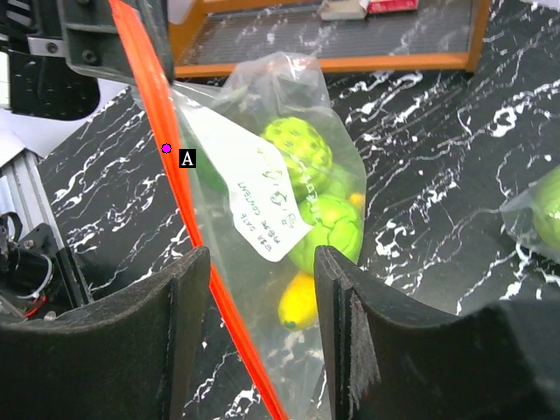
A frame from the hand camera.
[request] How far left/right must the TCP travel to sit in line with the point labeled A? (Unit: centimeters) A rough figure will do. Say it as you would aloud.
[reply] Left four centimetres
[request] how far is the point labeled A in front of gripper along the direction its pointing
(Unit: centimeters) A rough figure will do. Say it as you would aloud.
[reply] Four centimetres
